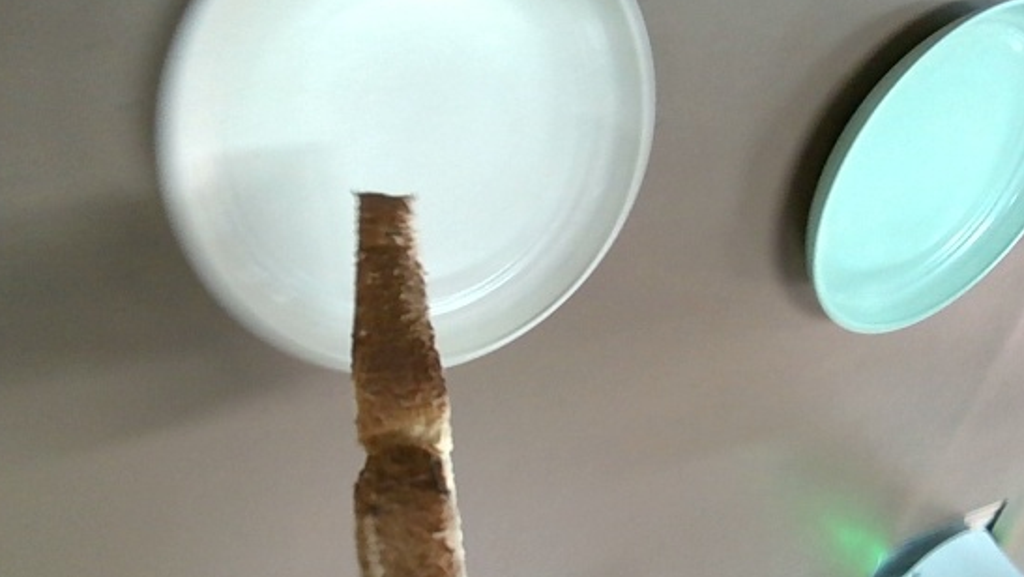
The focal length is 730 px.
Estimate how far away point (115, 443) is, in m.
0.333
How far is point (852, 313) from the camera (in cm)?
46.0
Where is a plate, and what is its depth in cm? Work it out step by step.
Location: (461, 72)
Edge pixels: (158, 149), (648, 149)
Size in pixels = 648 − 158 = 490 px
Real size ≈ 20.1 cm
Depth = focal length × real size ÷ size in pixels = 730 × 20.1 ÷ 490 = 29.9 cm
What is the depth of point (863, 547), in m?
0.735
